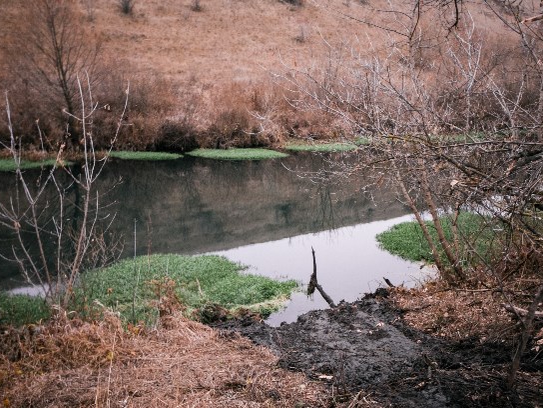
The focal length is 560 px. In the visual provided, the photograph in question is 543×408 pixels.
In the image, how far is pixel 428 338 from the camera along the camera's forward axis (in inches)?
255

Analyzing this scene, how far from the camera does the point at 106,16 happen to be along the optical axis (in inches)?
1712

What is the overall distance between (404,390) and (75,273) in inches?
189

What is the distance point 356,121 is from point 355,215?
8821 mm

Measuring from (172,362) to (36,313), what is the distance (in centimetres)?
353

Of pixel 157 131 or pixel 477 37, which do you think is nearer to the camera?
pixel 477 37

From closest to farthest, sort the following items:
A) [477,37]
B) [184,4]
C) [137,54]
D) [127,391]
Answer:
[127,391] < [477,37] < [137,54] < [184,4]

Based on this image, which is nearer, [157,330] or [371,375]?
[371,375]

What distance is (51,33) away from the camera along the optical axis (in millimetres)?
25009

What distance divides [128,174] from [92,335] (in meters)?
17.0

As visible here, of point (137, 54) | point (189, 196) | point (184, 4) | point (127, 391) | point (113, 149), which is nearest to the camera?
point (127, 391)

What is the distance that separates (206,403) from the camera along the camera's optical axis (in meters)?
4.66

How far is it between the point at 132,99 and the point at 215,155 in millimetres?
5780

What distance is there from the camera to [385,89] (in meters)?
6.99

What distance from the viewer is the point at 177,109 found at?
96.6 feet

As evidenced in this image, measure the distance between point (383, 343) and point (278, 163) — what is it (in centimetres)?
1944

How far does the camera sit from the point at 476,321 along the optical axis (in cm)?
632

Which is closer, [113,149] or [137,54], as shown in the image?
[113,149]

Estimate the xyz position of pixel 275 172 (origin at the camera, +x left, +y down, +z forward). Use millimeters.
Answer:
(-194, -1349, 23813)

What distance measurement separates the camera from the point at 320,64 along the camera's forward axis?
3408cm

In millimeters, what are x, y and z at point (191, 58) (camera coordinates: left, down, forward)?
(5754, -10406, 39891)

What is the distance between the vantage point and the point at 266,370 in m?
5.41

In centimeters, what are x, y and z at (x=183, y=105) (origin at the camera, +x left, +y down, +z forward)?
(471, -525, 2973)
